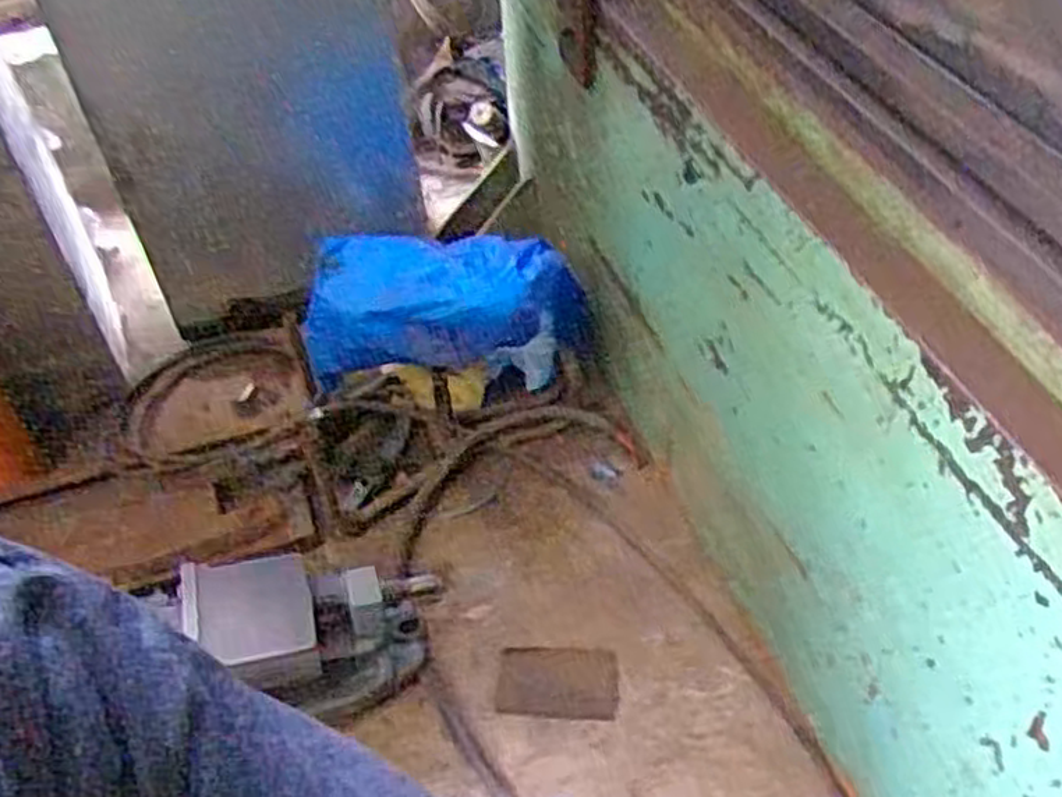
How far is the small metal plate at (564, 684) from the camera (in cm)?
96.8
